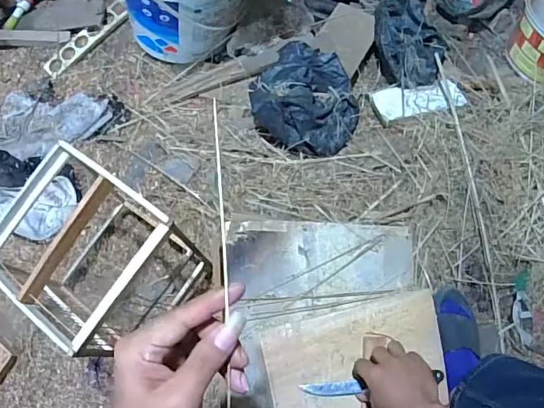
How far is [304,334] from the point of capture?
64.1cm

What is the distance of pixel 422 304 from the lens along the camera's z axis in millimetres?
702

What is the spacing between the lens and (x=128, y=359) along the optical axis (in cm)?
29.3

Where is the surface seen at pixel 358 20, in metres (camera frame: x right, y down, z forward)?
(0.231, -0.464, 1.139)

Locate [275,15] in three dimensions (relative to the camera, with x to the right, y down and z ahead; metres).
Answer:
(0.021, -0.454, 1.091)

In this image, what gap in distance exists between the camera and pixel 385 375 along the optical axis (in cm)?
54.9

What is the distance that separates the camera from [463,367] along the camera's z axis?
752 mm

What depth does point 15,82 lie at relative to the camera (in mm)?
1070

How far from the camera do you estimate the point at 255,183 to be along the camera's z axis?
38.25 inches

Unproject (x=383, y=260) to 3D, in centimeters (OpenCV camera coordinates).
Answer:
(18.0, 8.7, 75.4)

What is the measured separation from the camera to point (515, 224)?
38.34 inches

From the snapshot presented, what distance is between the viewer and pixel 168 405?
0.285 m
